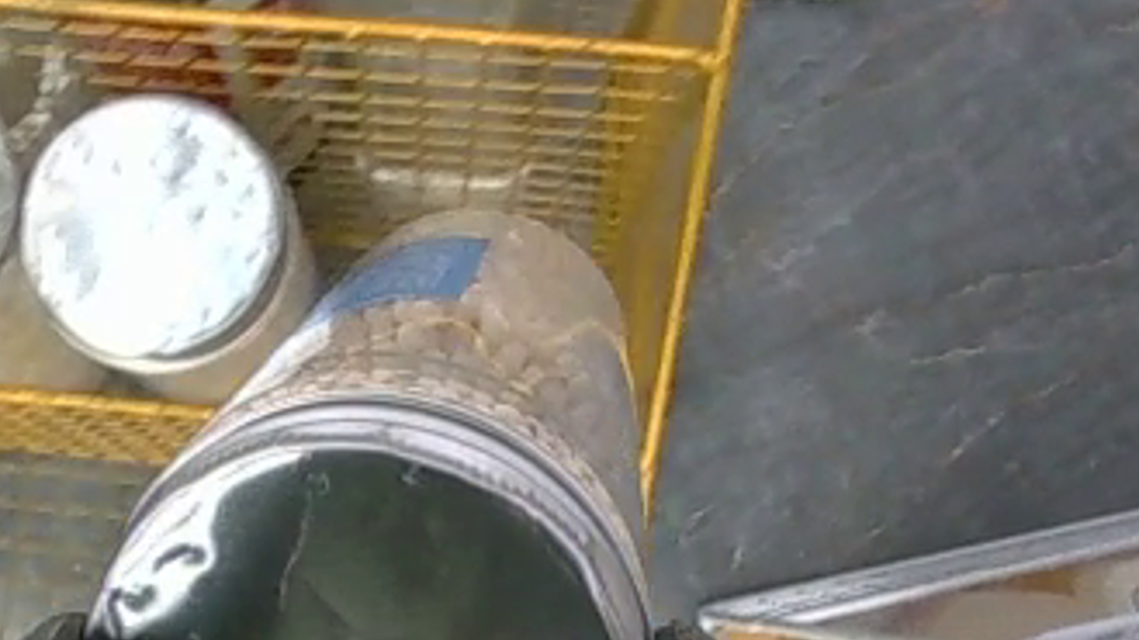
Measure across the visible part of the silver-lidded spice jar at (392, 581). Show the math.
Real size ≈ 5.4 cm
Endpoints: (102, 581), (645, 581)
Size in the image = 645 - 102 = 543 px
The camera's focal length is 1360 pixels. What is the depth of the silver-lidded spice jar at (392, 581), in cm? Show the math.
Distance from the camera = focal length × real size / size in the image = 1360 × 5.4 / 543 = 13.5 cm
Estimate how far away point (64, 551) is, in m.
0.471
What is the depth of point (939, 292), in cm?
47.0
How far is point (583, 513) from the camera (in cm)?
13.4
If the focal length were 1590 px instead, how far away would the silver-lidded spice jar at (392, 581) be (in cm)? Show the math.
Distance from the camera = focal length × real size / size in the image = 1590 × 5.4 / 543 = 15.8 cm
